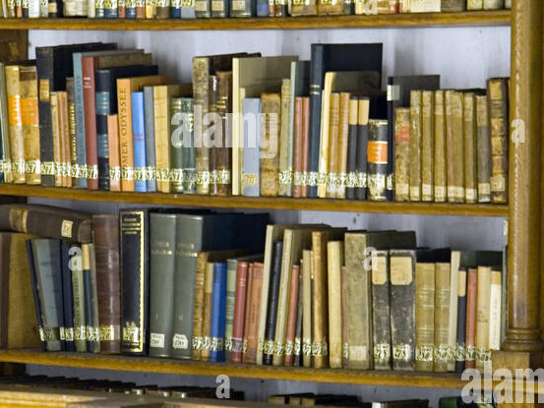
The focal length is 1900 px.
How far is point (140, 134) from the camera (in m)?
4.758
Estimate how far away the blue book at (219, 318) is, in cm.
465.2
